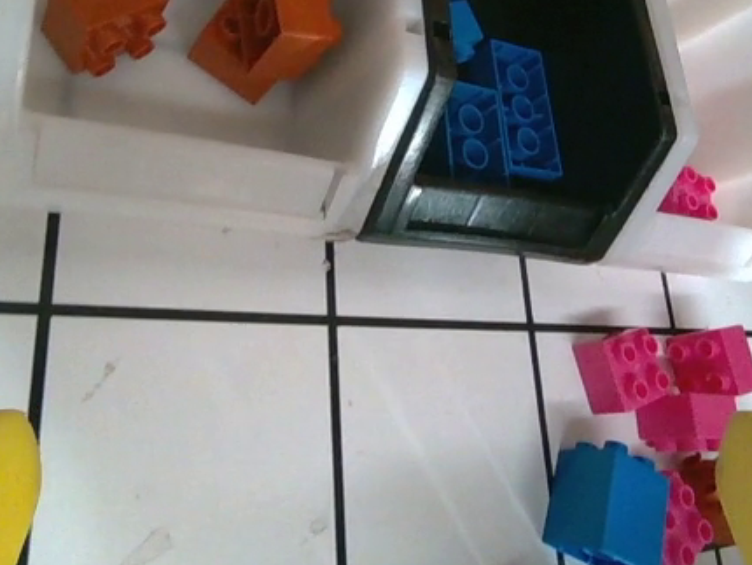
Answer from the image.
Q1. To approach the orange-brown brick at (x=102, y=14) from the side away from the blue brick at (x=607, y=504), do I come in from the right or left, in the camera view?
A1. left

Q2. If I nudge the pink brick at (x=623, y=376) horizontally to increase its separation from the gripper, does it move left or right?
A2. right

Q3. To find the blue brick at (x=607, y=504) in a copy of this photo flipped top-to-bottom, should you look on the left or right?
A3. right

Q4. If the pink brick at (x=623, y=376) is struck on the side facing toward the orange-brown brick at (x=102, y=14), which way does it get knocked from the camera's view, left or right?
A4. right

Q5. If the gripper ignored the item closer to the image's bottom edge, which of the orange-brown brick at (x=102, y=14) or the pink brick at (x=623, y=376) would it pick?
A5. the orange-brown brick

